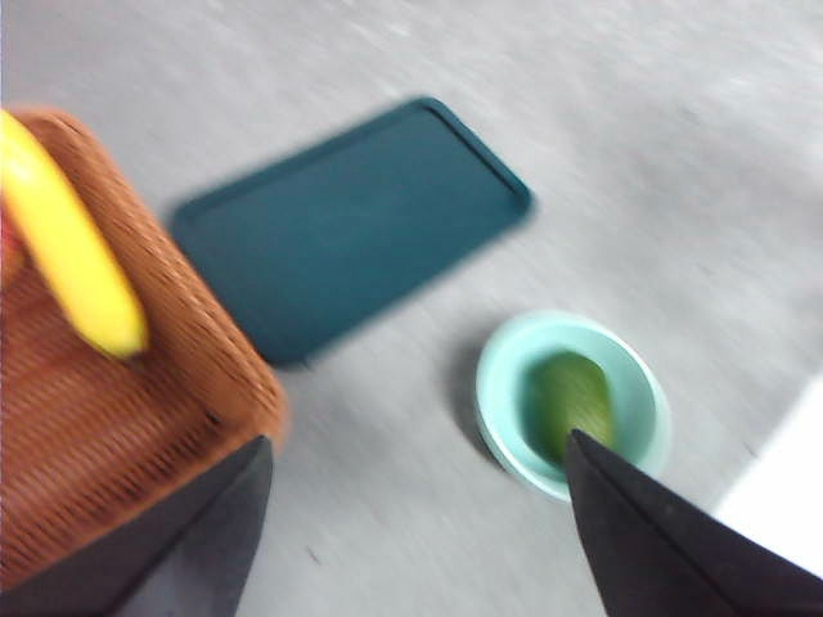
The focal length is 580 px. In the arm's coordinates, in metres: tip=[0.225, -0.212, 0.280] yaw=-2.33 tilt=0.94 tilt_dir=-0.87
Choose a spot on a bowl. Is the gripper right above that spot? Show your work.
Bowl: pixel (508, 386)
Going straight down, the gripper lands at: (360, 600)
Gap right in the image: about 0.095 m
Gap up in the image: about 0.135 m
Image right, in the arm's axes = (cos(yaw), sin(yaw)) = (cos(-2.33), sin(-2.33)) = (-0.688, -0.725)
Image up, in the arm's axes = (-sin(yaw), cos(yaw)) = (0.725, -0.688)
Move = gap right * image right + gap up * image up = 0.095 * (-0.688, -0.725) + 0.135 * (0.725, -0.688) = (0.033, -0.162) m
Target = tip + move = (0.225, -0.212) + (0.033, -0.162) = (0.258, -0.374) m
Distance to move = sqrt(0.033^2 + (-0.162)^2) = 0.165 m
Lined up (within 0.02 m)? 0.165 >= 0.02, so no
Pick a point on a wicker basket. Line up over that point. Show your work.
Wicker basket: pixel (89, 426)
Going straight down, the gripper lands at: (360, 600)
Gap right in the image: about -0.166 m
Gap up in the image: about 0.088 m
Image right, in the arm's axes = (cos(yaw), sin(yaw)) = (cos(-2.33), sin(-2.33)) = (-0.688, -0.725)
Image up, in the arm's axes = (-sin(yaw), cos(yaw)) = (0.725, -0.688)
Move = gap right * image right + gap up * image up = -0.166 * (-0.688, -0.725) + 0.088 * (0.725, -0.688) = (0.178, 0.060) m
Target = tip + move = (0.225, -0.212) + (0.178, 0.060) = (0.403, -0.152) m
Distance to move = sqrt(0.178^2 + 0.060^2) = 0.188 m
Lined up already (within 0.02 m)? 0.188 >= 0.02, so no
